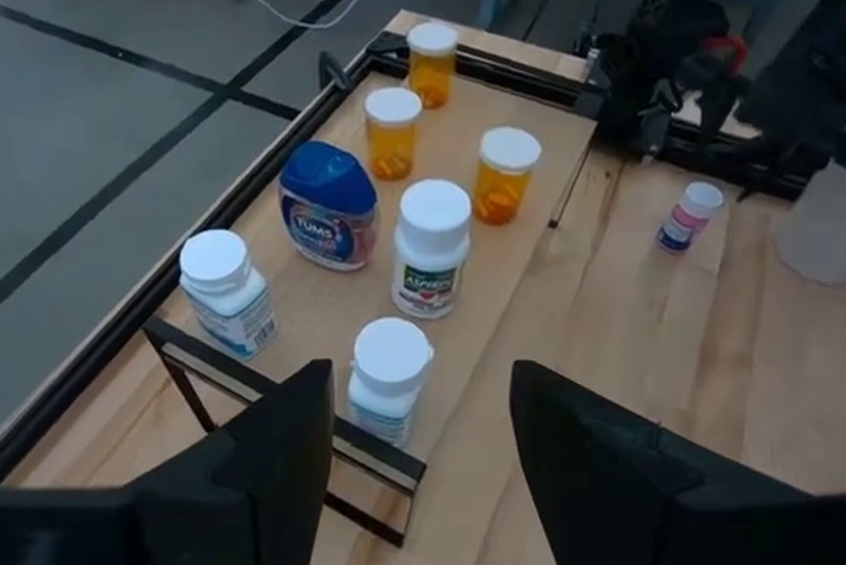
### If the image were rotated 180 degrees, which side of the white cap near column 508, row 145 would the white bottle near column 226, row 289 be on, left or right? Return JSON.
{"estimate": "right"}

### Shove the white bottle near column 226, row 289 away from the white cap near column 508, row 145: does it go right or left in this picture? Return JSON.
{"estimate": "left"}

